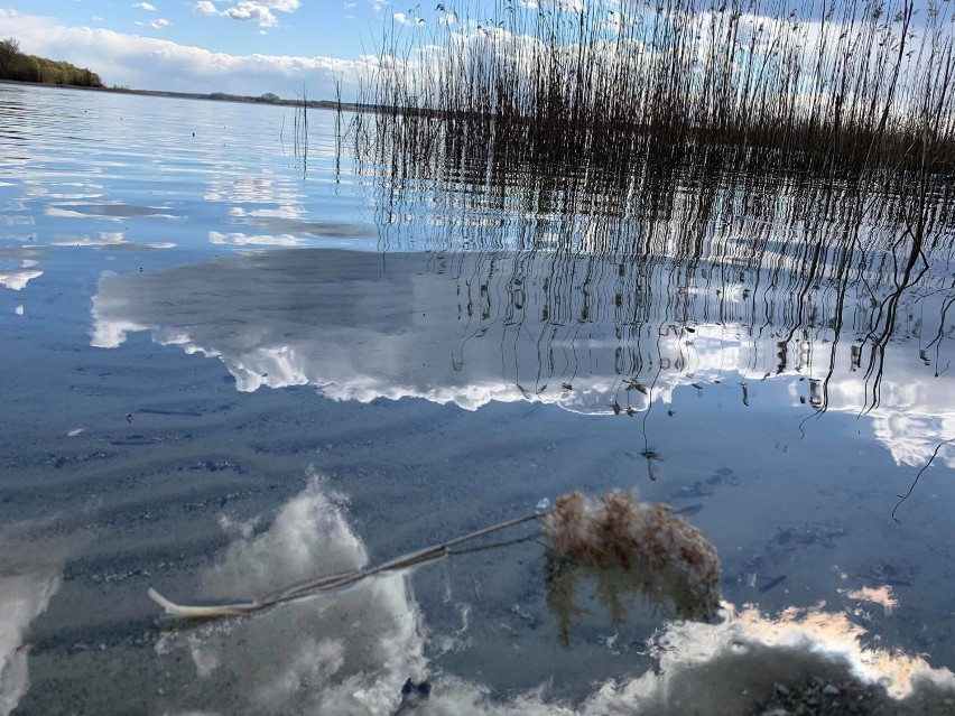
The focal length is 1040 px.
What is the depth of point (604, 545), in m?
0.950
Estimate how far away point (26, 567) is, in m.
0.898
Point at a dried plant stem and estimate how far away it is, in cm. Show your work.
Pixel: (325, 580)
Edge pixels: (170, 614), (540, 517)
Size in pixels = √((540 − 170)² + (614 − 517)²) = 383 px
Real size ≈ 33.0 cm
Distance = focal length × real size / size in pixels = 1040 × 33.0 / 383 = 89.6 cm
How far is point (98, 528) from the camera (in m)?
0.963
